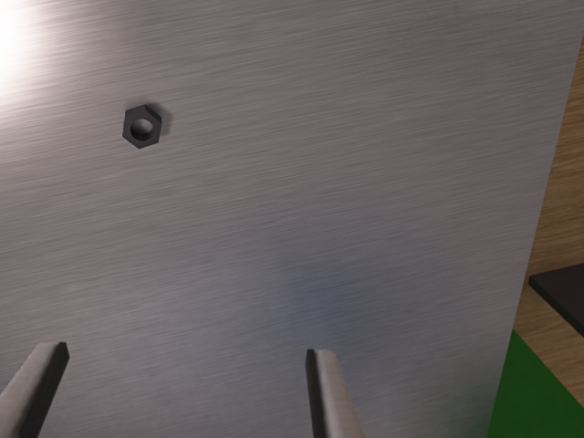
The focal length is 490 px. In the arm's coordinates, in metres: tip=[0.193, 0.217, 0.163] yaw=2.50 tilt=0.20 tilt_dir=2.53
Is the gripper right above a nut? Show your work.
Nut: pixel (137, 137)
Spot straight below the gripper: (158, 97)
Offset right in the picture ≈ -0.018 m
Offset up in the picture ≈ -0.026 m
Picture right, in the arm's axes = (cos(yaw), sin(yaw)) = (cos(2.50), sin(2.50)) = (-0.801, 0.598)
Picture up, in the arm's axes = (-sin(yaw), cos(yaw)) = (-0.598, -0.801)
Move = offset right × picture right + offset up × picture up = -0.018 × (-0.801, 0.598) + (-0.026) × (-0.598, -0.801) = (0.030, 0.010) m
Goal = tip + move = (0.193, 0.217) + (0.030, 0.010) = (0.223, 0.227) m
Distance to move = √(0.030² + 0.010²) = 0.032 m
Lined up (within 0.02 m)? 0.032 ≥ 0.02, so no
